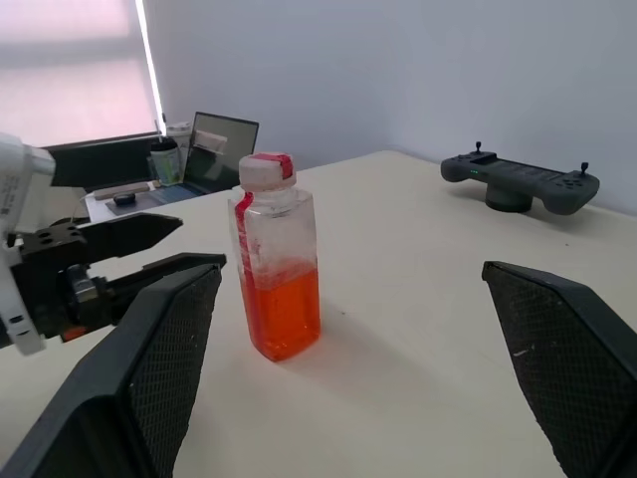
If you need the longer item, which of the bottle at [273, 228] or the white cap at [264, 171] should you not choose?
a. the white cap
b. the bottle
a.
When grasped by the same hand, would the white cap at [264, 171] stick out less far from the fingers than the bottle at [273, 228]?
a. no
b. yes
b.
